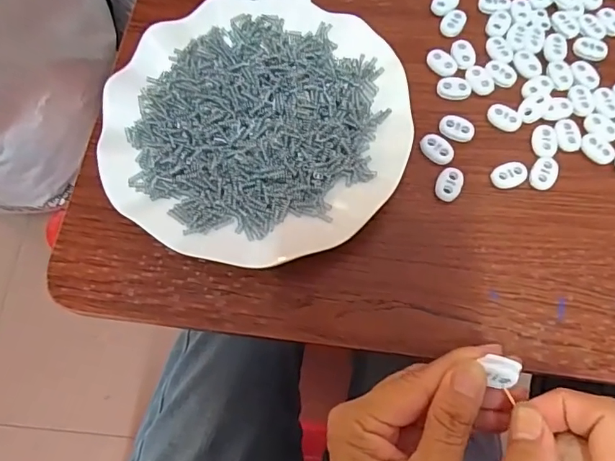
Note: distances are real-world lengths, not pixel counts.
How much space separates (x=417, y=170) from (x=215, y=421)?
224mm

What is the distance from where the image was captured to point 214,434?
34.7cm

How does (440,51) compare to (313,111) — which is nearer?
(313,111)

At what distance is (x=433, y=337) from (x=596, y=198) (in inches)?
5.44

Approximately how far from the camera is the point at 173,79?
0.313m

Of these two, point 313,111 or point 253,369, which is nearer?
point 313,111

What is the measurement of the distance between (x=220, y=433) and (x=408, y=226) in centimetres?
19.8

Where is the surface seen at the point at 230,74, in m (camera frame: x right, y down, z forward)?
(-0.050, -0.101, 0.314)

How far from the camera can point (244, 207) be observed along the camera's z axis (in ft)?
0.938

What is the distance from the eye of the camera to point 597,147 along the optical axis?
0.303m

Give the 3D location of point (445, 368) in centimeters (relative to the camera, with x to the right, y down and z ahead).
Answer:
(6.7, 6.7, 23.3)

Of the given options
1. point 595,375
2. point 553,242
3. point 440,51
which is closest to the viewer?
point 595,375

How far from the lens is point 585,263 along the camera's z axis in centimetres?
28.7

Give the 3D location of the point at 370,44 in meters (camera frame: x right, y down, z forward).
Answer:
(0.042, -0.123, 0.319)

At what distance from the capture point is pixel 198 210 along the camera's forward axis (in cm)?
28.4

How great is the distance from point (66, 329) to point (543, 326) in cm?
96.8

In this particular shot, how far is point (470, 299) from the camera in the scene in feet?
0.915

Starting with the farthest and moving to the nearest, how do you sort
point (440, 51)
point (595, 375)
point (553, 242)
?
point (440, 51) → point (553, 242) → point (595, 375)

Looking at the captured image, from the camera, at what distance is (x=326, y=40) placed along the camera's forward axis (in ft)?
1.054

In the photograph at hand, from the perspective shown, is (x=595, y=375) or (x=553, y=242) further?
(x=553, y=242)

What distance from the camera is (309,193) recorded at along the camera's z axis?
0.948 ft

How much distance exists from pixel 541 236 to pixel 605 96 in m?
0.111

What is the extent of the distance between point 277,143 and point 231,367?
0.169 m
